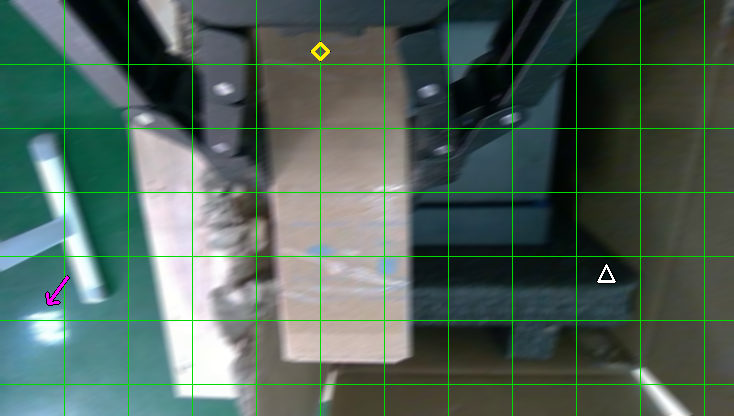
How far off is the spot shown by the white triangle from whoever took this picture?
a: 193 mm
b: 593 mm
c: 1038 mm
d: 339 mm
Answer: d
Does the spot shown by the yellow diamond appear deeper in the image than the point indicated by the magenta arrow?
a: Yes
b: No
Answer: b
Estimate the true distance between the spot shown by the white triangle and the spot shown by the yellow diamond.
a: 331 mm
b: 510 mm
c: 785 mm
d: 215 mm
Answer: a
